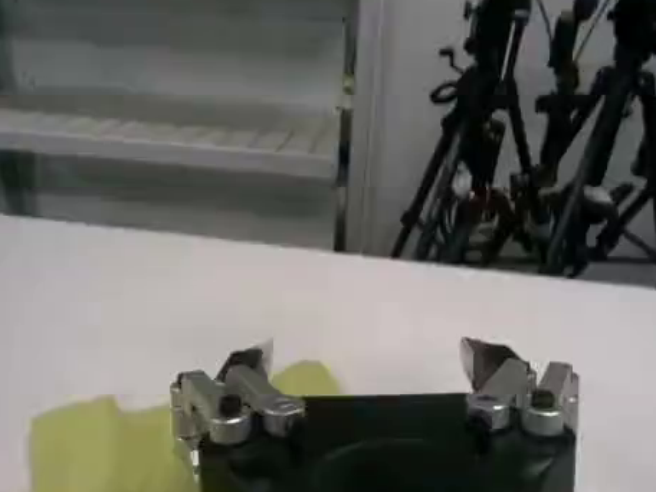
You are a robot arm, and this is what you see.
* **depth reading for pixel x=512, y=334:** 314 millimetres.
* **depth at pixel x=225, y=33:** 1137 millimetres.
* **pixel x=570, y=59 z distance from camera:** 834 millimetres.
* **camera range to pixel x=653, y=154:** 957 millimetres.
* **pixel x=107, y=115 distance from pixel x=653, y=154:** 1159 millimetres.
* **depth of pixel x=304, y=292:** 353 millimetres.
